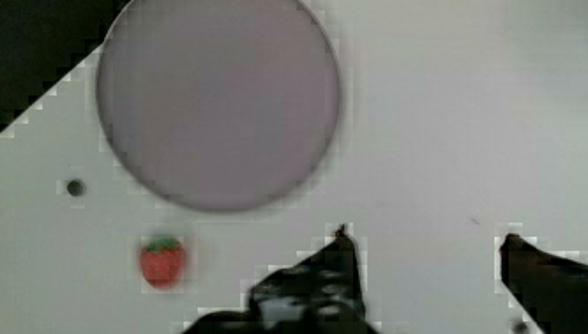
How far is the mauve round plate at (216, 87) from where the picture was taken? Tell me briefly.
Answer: About 504 mm.
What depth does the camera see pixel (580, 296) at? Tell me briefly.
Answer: Roughly 130 mm from the viewpoint.
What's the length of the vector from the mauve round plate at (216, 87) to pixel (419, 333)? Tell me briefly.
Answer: About 298 mm, straight-line.
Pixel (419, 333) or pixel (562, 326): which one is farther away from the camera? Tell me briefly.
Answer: Pixel (419, 333), by depth.
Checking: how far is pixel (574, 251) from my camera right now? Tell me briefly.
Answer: Approximately 509 mm.
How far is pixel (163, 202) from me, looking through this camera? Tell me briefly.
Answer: 519 mm, roughly.
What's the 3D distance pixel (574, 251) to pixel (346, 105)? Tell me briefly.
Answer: The distance is about 259 mm.
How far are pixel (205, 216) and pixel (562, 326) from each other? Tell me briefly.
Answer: Close to 409 mm.
